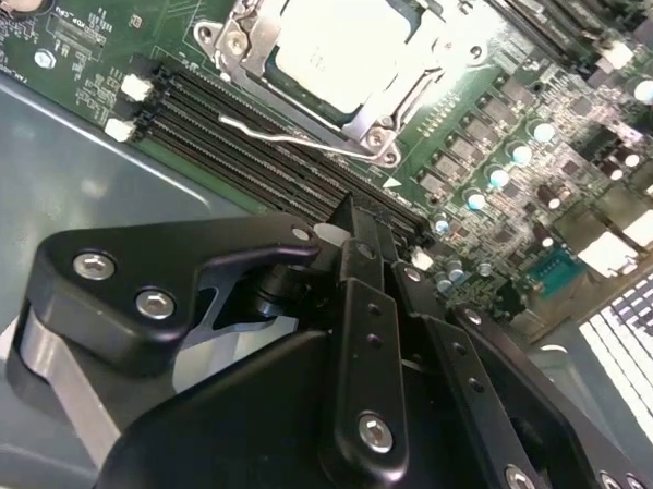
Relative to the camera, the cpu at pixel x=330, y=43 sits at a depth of 0.169 m.
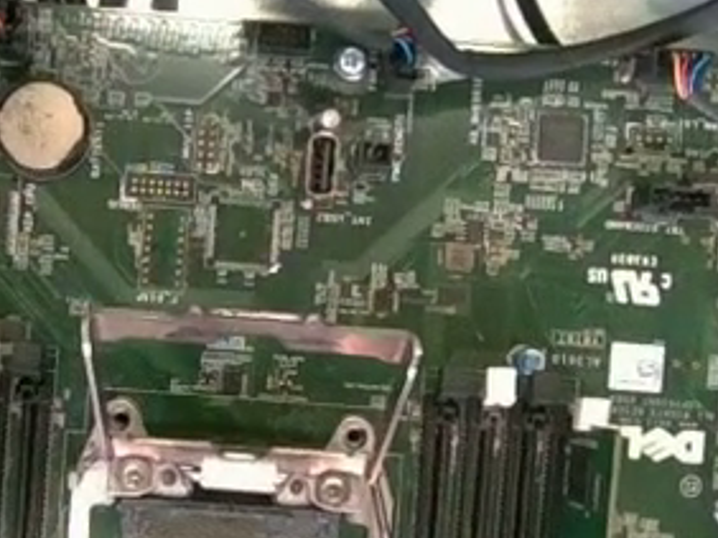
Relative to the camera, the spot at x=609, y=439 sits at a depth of 0.218 m.
